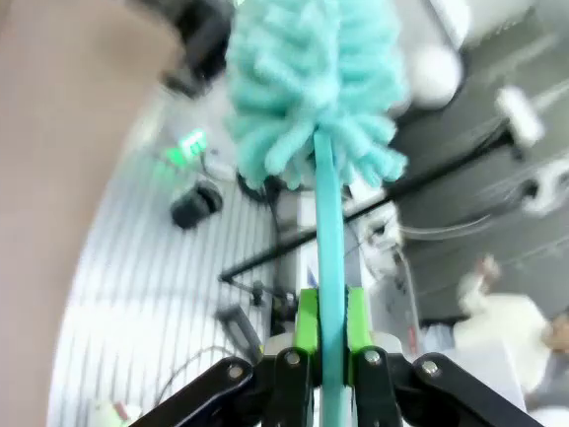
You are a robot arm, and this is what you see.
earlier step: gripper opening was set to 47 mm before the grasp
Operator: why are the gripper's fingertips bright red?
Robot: they're not red, the fingertips are bright green.
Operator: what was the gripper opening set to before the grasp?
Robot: 47 mm
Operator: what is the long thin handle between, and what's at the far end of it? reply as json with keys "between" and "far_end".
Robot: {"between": "the gripper's fingers", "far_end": "a fluffy duster head"}
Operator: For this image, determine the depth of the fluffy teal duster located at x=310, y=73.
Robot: 122 mm
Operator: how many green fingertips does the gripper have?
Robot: the gripper has two green fingertips.
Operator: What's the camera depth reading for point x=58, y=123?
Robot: 521 mm
